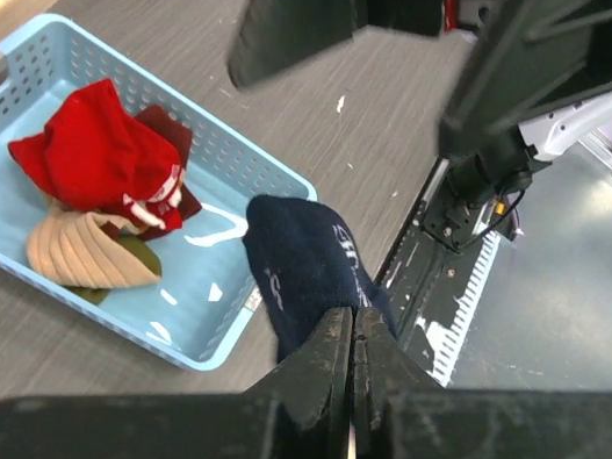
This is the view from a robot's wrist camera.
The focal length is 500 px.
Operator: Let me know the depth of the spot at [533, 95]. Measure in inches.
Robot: 5.5 inches
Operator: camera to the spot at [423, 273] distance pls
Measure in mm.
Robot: 616 millimeters
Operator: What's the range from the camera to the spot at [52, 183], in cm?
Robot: 43.8 centimeters
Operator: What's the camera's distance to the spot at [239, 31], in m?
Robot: 0.180 meters
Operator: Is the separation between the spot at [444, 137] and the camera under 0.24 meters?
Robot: yes
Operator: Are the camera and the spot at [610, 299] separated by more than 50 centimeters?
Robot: yes
